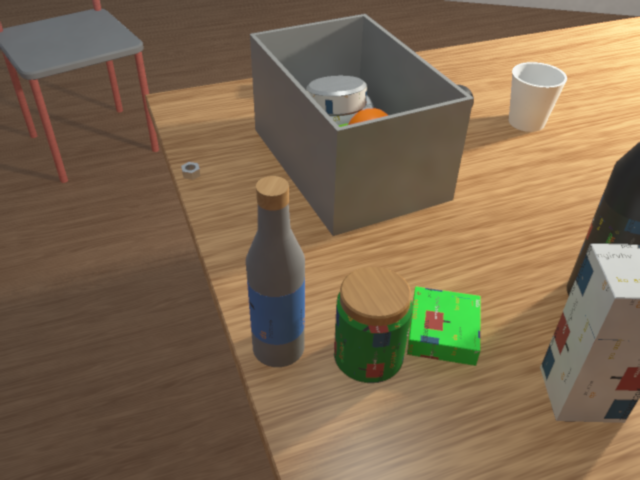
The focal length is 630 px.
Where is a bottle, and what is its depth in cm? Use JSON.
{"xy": [276, 279], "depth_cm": 61.7}
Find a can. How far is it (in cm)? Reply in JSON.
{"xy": [339, 94], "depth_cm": 86.1}
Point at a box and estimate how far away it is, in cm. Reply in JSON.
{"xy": [598, 340], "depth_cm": 57.5}
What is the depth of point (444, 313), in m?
0.736
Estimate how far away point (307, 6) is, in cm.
378.0
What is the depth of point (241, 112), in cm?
112.0
